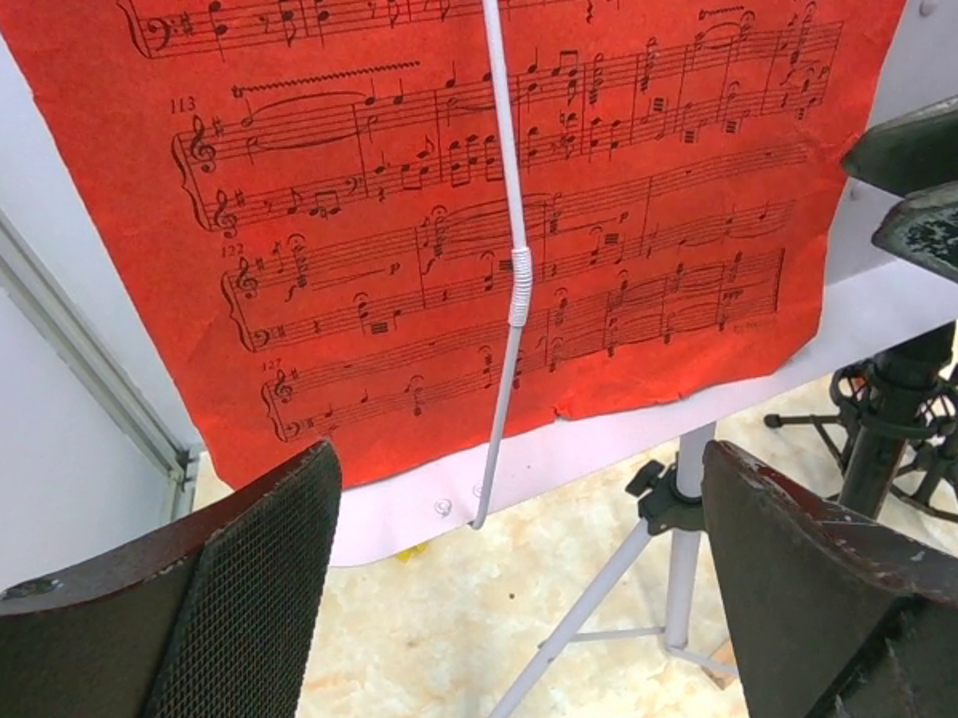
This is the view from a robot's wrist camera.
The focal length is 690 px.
- If the red page at x=272, y=119 stays put and the silver tripod at x=662, y=486 is nudged so they touch, which way is the silver tripod at x=662, y=486 nudged, right or left, as the camera sees it?
- Left.
- On a slide of this picture viewed from its reverse side, which way from the tripod leg at x=626, y=555 is the red page at x=272, y=119, left or right?
- Right.
- Using a heat-style depth colormap where near is light and far is dark, would the tripod leg at x=626, y=555 or the red page at x=272, y=119 be the lighter patch? Answer the tripod leg at x=626, y=555 or the red page at x=272, y=119.
- The red page.
- Seen from the wrist camera, should the robot steer its gripper right or left to retreat from the silver tripod at x=662, y=486?
- Left.
- After turning this image 90 degrees to the left, is the tripod leg at x=626, y=555 in the bottom or top half?
- Top.
- Pulled directly away from the camera, would the red page at x=272, y=119 lead the way ahead of the tripod leg at x=626, y=555?
- No.
